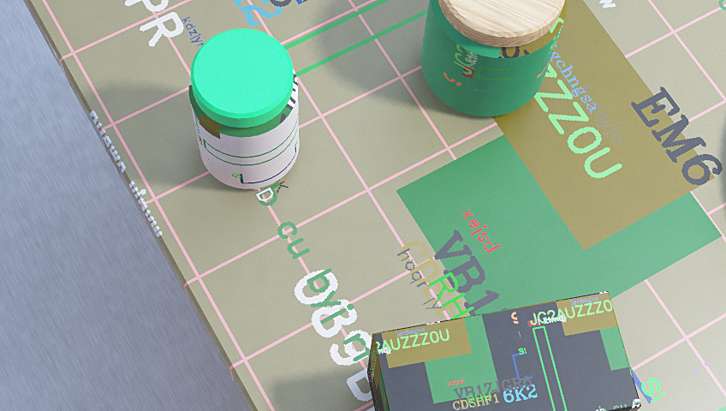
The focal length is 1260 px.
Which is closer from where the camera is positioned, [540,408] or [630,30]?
[540,408]

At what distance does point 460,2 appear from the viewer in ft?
2.31

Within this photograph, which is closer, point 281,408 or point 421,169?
point 281,408

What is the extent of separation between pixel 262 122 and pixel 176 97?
11.9 cm

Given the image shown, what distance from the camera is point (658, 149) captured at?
783 mm

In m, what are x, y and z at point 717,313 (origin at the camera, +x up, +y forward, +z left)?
(-0.064, 0.741, -0.209)

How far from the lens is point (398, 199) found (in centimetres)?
76.3

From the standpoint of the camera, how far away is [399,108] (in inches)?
31.00

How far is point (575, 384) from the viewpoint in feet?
2.11

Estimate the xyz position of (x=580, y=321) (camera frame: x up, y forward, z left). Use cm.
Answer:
(-6.1, 65.7, -11.4)

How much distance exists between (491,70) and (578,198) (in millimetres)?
101

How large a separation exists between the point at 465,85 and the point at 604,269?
138 millimetres

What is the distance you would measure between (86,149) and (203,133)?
31.65 inches

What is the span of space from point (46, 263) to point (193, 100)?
0.78 metres

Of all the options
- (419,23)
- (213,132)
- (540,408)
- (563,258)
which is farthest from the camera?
(419,23)

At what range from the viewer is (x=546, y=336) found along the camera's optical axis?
2.142 feet

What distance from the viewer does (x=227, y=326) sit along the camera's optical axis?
2.386 feet

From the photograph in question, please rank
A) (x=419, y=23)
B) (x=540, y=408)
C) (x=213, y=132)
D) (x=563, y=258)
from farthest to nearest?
(x=419, y=23)
(x=563, y=258)
(x=213, y=132)
(x=540, y=408)

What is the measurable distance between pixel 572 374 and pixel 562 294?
10.3 centimetres

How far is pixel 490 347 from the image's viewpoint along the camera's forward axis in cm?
65.0

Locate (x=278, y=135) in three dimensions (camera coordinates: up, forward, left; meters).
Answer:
(0.039, 0.706, 0.047)

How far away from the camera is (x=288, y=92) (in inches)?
26.94
